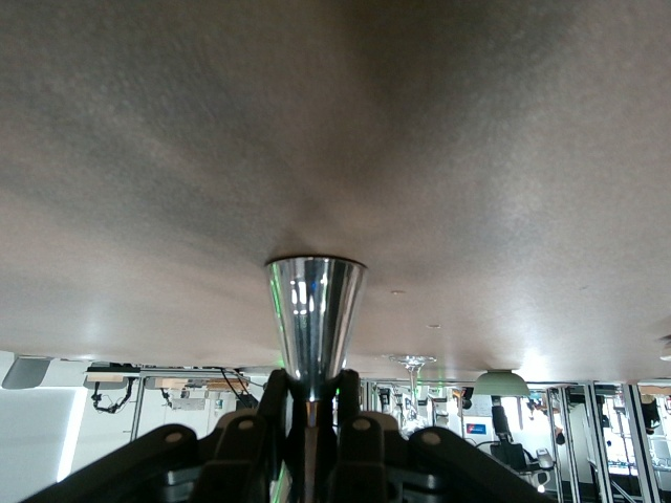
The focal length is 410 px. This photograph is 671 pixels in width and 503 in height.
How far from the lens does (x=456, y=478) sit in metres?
0.095

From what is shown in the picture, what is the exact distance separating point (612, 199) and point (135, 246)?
0.464 feet

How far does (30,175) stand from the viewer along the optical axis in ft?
0.299

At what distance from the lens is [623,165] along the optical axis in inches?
3.25

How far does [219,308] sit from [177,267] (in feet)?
0.292

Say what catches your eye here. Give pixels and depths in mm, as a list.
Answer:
- shiny metal cone cup (316, 314): 142 mm

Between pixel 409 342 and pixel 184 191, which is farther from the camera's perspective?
pixel 409 342

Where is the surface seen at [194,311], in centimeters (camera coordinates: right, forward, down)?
(-9.1, 25.4, 3.5)

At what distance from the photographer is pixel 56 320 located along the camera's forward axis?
0.303 metres

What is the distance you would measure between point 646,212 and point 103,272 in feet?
0.632

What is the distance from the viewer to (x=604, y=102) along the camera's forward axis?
0.065m

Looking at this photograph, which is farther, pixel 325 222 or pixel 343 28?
pixel 325 222

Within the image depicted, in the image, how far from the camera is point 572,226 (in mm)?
114

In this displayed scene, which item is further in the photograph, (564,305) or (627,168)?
(564,305)

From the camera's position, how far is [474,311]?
0.237m

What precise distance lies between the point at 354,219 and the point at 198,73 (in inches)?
2.37

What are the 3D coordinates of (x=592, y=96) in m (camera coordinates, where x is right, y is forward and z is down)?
(0.040, 0.064, -0.025)

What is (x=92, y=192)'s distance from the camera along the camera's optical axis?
0.099m
